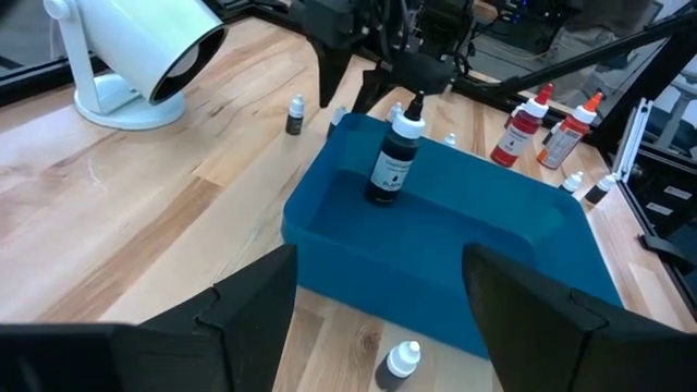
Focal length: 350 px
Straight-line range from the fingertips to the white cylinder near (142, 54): 308 mm.
